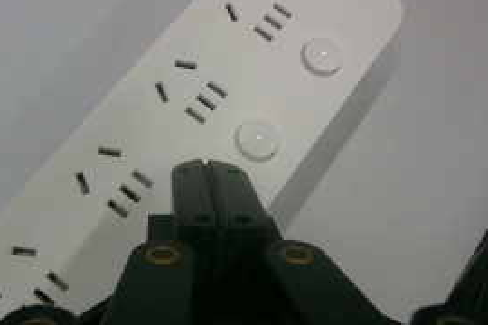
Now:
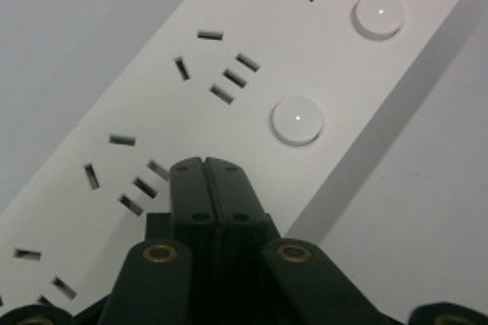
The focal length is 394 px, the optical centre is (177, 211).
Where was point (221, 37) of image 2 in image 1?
[195, 66]
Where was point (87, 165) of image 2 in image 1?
[78, 172]
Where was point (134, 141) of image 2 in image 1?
[120, 153]
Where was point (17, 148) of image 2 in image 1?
[3, 156]
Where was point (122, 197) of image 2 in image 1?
[109, 202]
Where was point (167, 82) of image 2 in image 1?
[148, 103]
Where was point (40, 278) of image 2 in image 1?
[36, 273]
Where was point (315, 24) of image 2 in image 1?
[272, 60]
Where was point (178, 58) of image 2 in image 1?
[158, 83]
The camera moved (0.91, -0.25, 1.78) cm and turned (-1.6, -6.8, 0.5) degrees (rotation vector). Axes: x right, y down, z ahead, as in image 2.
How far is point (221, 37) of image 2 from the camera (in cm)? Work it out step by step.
Match in image 1: (195, 66)
Lens distortion: small
Without the rotation = (195, 66) rotated by (1.6, 6.8, -0.5) degrees = (241, 51)
Parallax in x = 241 - 221 = 20 px
Pixels from centre = 241 - 177 = 64 px
Depth = (focal length * move right - pixels from centre * move ahead) / parallax = (394 * 0.91 - 64 * 1.78) / 20 = (358.54 - 113.92) / 20 = 244.62 / 20 = 12.2 cm
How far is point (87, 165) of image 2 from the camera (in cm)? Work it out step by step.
Match in image 1: (78, 172)
Lens distortion: small
Without the rotation = (78, 172) rotated by (1.6, 6.8, -0.5) degrees = (126, 162)
Parallax in x = 126 - 87 = 39 px
Pixels from centre = 126 - 177 = -51 px
Depth = (focal length * move right - pixels from centre * move ahead) / parallax = (394 * 0.91 - (-51) * 1.78) / 39 = (358.54 - (-90.78)) / 39 = 449.32 / 39 = 11.5 cm
